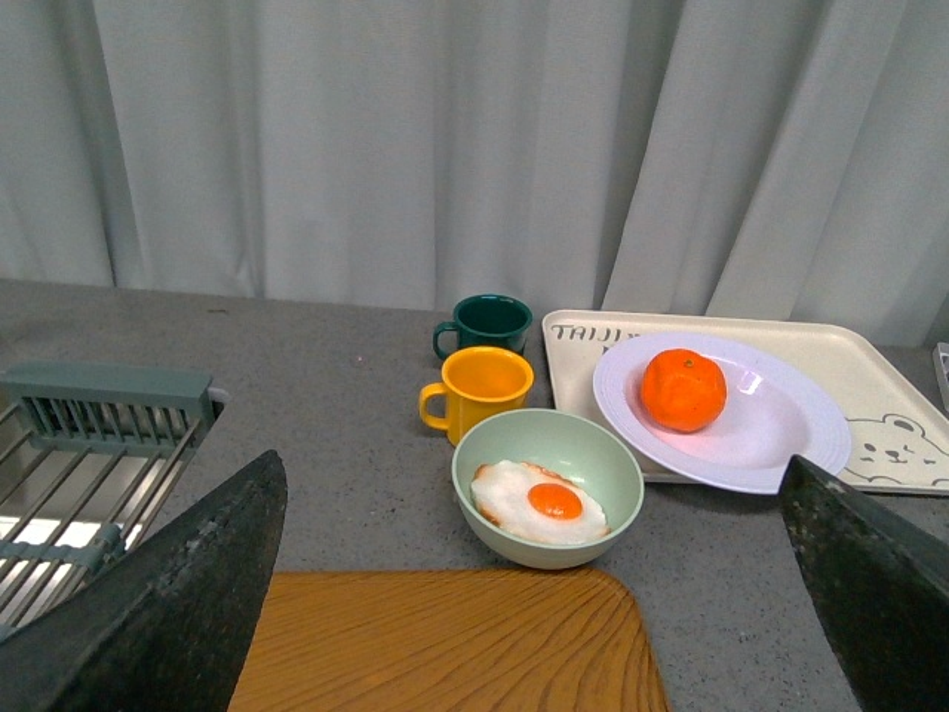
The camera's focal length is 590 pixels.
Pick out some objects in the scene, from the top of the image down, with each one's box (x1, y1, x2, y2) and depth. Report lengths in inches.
- dark green mug: [433, 294, 532, 359]; 23.5 in
- beige tray: [543, 310, 949, 495]; 21.6 in
- lavender plate: [593, 332, 851, 495]; 22.5 in
- yellow mug: [418, 346, 534, 445]; 20.3 in
- orange fruit: [639, 349, 727, 433]; 20.2 in
- metal dish rack: [0, 362, 222, 639]; 22.8 in
- light green bowl: [452, 408, 645, 570]; 18.1 in
- fried egg: [472, 460, 611, 544]; 16.9 in
- brown wooden board: [230, 568, 670, 712]; 13.8 in

